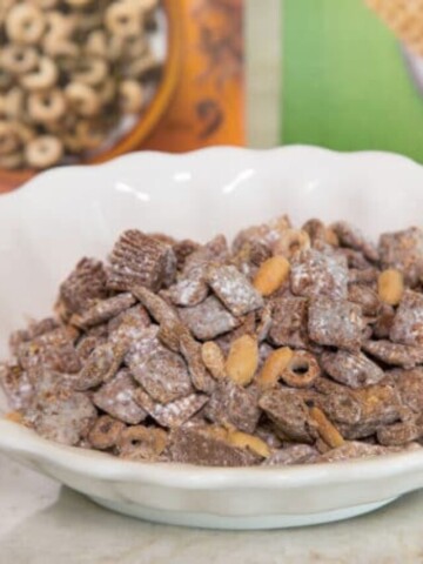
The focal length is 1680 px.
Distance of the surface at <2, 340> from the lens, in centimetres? 57.9 centimetres
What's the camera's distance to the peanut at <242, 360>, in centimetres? 51.5 centimetres
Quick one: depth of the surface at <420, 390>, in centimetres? 52.0 centimetres
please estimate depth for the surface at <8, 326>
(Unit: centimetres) 58.8 centimetres
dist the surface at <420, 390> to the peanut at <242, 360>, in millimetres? 56 millimetres
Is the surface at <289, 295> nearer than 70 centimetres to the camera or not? yep
